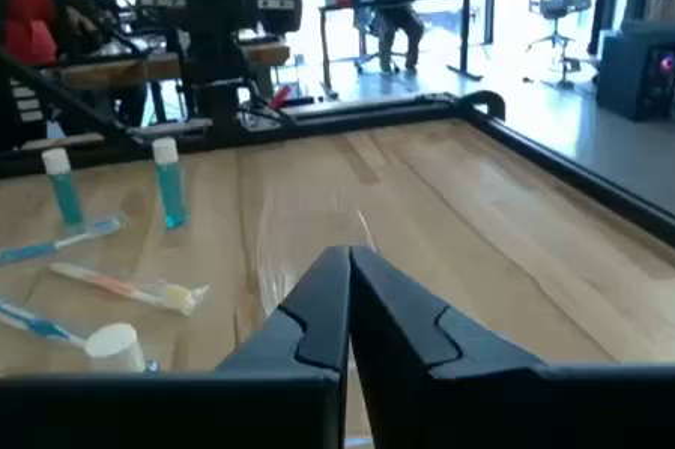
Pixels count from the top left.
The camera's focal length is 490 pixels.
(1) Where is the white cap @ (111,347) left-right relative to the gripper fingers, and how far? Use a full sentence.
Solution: Lining my fingers up with the white cap @ (111,347) takes a sideways move of 97 mm left.
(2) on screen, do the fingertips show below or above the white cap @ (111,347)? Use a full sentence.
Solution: The fingertips appear above the white cap @ (111,347) in the camera image.
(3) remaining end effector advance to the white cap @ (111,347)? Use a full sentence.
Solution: Ignoring sideways offset, the white cap @ (111,347) is ahead of the fingertips along the tool axis by 80 mm.
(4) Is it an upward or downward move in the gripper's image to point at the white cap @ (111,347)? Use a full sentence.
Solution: In the camera picture, the vertical way to aim at the white cap @ (111,347) is down.
